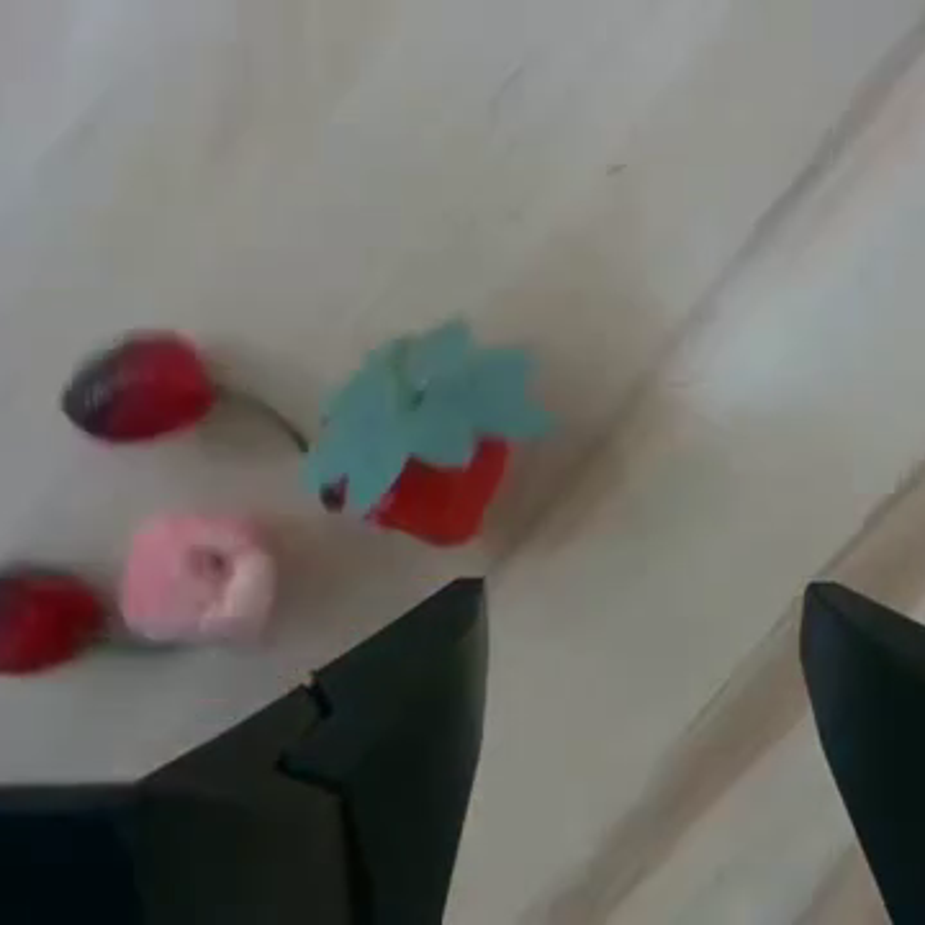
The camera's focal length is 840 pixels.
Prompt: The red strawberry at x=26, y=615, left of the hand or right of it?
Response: To center on the red strawberry at x=26, y=615, the arm must translate left.

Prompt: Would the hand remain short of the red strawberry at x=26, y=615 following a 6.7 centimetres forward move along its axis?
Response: No

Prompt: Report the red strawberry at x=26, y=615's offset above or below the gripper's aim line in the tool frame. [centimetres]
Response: In the tool frame, the up-or-down offset from the tool line to the red strawberry at x=26, y=615 is 2.0 centimetres down.

